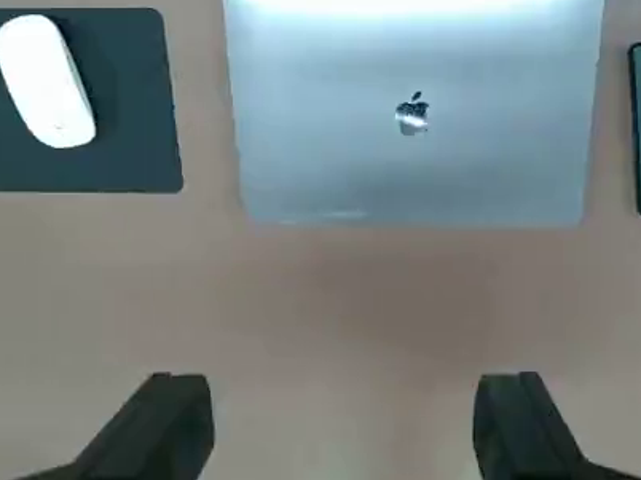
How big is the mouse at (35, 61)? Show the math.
Physical span ≈ 11.3 cm
Edges: (18, 16), (68, 147)
Span in the image = √((68 − 18)² + (147 − 16)²) = 140 px
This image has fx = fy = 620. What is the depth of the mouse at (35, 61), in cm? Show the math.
Depth = focal length × physical span / span in the image = 620 × 11.3 / 140 = 50.0 cm
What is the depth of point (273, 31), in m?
0.510
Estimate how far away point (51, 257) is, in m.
0.595
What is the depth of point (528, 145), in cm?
53.7
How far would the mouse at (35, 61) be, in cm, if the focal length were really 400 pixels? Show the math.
Depth = focal length × physical span / span in the image = 400 × 11.3 / 140 = 32.3 cm
